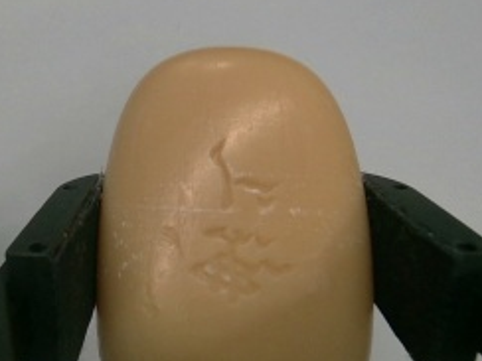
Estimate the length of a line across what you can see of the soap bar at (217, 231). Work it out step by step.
Physical span ≈ 5.3 cm
Edge pixels: (101, 231), (368, 231)
Span in pixels = 368 - 101 = 267 px
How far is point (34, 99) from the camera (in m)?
0.233
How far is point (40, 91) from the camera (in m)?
0.236
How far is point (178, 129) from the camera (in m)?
0.085
